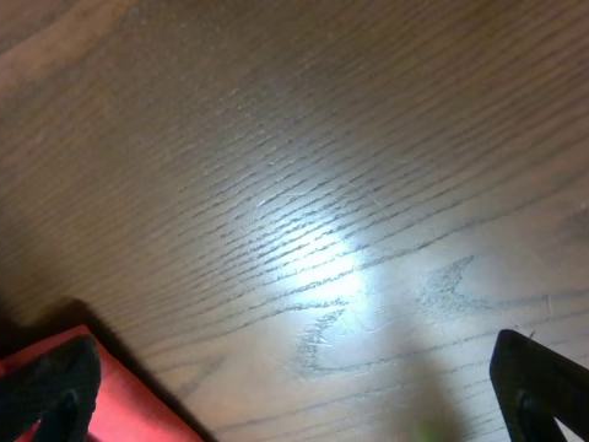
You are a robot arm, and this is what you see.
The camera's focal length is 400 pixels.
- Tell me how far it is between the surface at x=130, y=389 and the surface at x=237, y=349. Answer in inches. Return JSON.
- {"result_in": 3.0}
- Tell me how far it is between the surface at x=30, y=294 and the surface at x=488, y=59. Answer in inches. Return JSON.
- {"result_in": 11.2}
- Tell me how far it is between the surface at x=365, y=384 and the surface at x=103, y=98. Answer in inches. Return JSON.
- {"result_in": 8.8}
